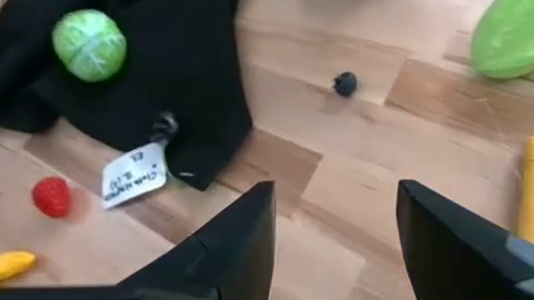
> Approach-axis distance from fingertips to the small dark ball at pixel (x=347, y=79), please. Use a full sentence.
For the fingertips to be even with the small dark ball at pixel (x=347, y=79), the arm must advance 16.6 cm.
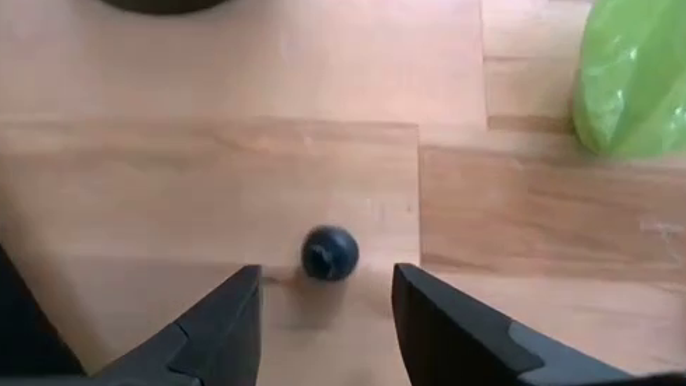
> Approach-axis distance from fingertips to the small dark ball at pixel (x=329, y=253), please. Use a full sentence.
For the fingertips to be even with the small dark ball at pixel (x=329, y=253), the arm must advance 1.0 cm.
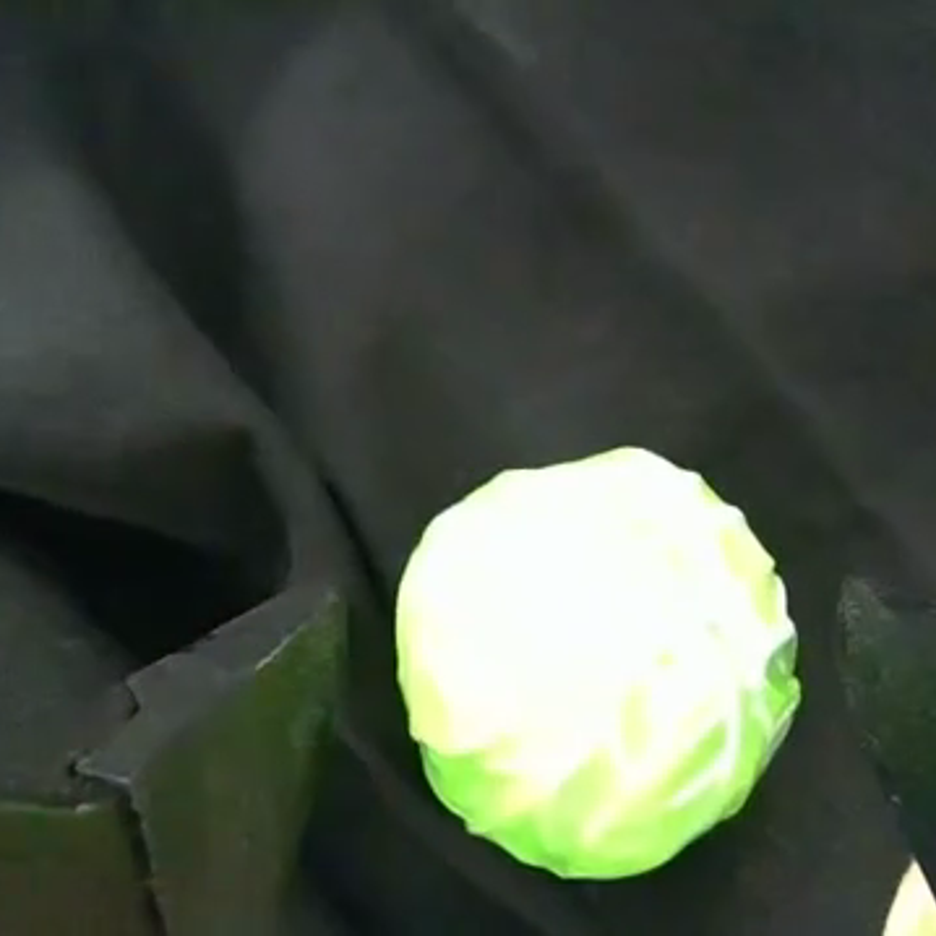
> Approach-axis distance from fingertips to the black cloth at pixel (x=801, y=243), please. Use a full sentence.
For the fingertips to be even with the black cloth at pixel (x=801, y=243), the arm must advance 2.2 cm.
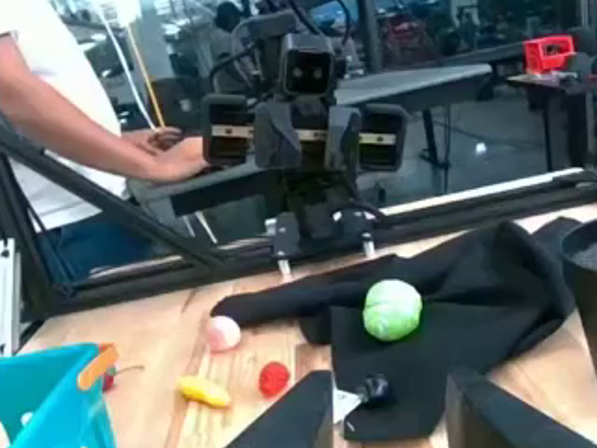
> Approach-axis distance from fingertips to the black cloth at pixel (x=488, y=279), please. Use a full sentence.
For the fingertips to be even with the black cloth at pixel (x=488, y=279), the arm must advance 41.2 cm.
